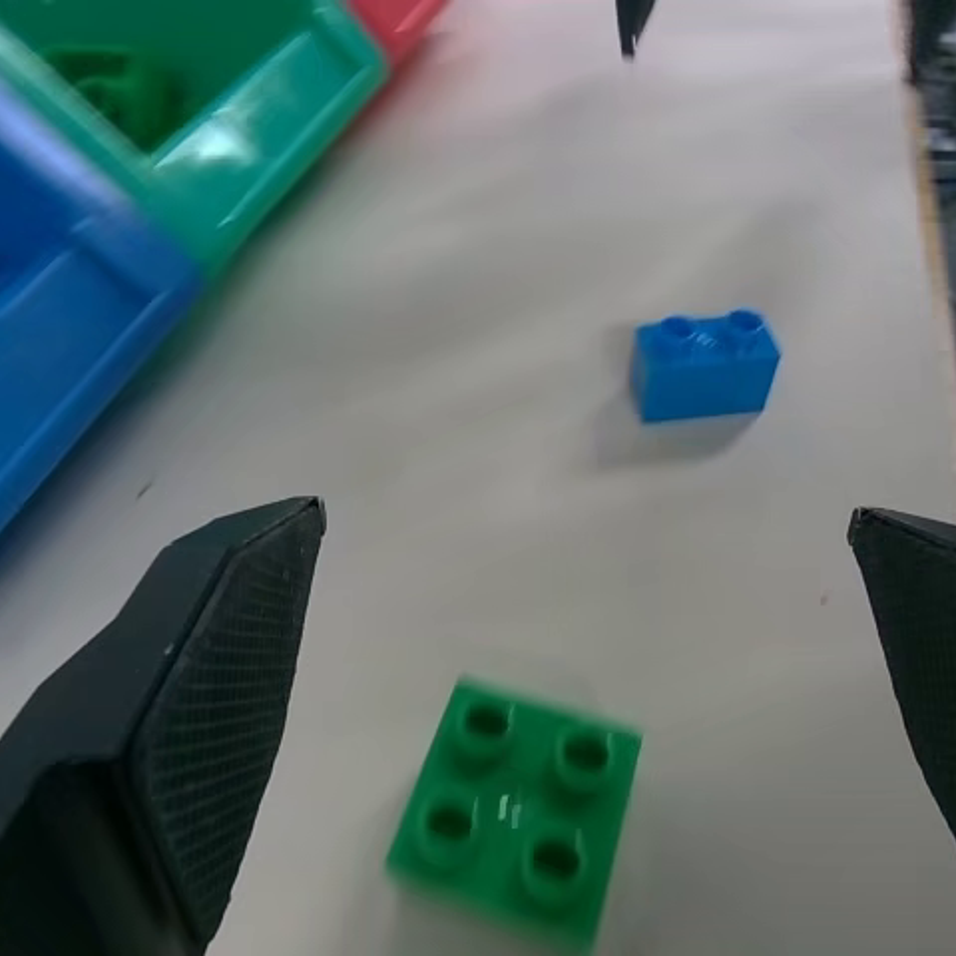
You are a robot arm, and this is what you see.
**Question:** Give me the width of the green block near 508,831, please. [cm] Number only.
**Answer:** 3.1

